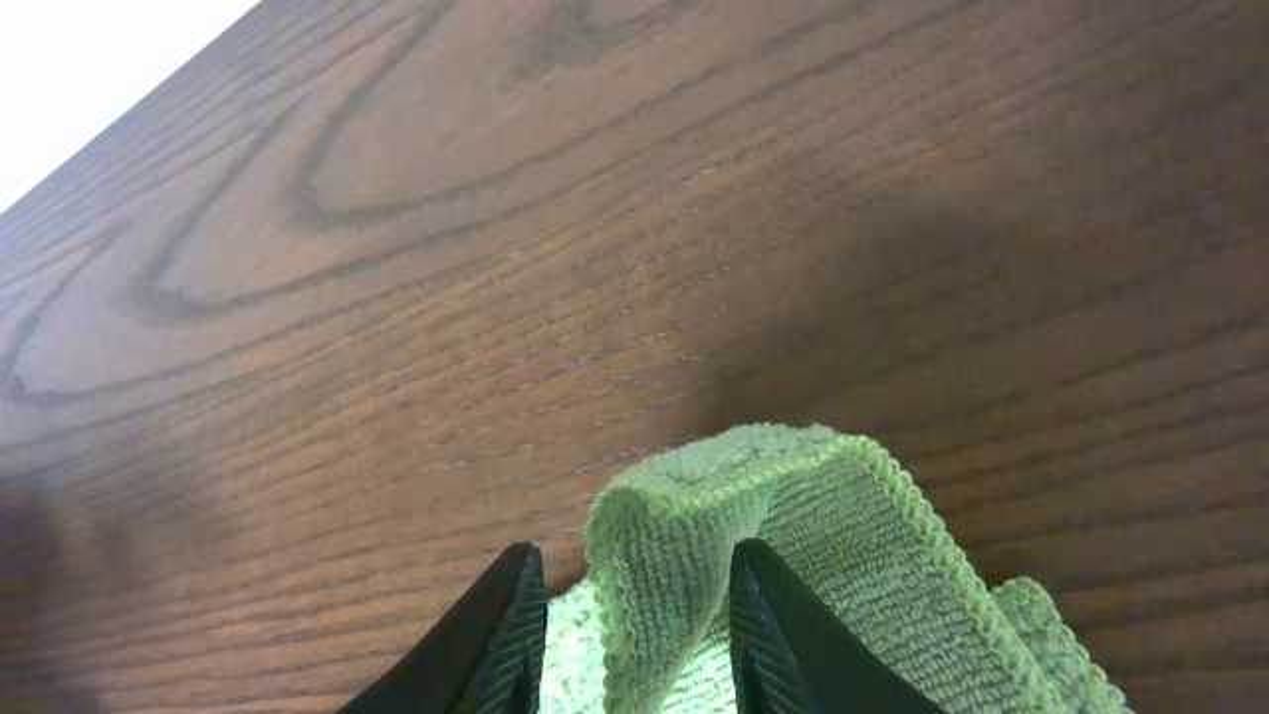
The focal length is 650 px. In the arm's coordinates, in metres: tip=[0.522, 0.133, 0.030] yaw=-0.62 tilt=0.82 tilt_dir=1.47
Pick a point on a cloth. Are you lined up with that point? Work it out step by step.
Cloth: pixel (807, 488)
Going straight down, the gripper lands at: (632, 589)
Error right in the picture: about 0.021 m
Error up in the picture: about 0.016 m
Picture right, in the arm's axes = (cos(yaw), sin(yaw)) = (cos(-0.62), sin(-0.62)) = (0.814, -0.581)
Picture up, in the arm's axes = (-sin(yaw), cos(yaw)) = (0.581, 0.814)
Move = error right * picture right + error up * picture up = 0.021 * (0.814, -0.581) + 0.016 * (0.581, 0.814) = (0.026, 0.001) m
Target = tip + move = (0.522, 0.133) + (0.026, 0.001) = (0.548, 0.134) m
Length of the move = sqrt(0.026^2 + 0.001^2) = 0.026 m
Lined up (within 0.02 m)? 0.026 >= 0.02, so no
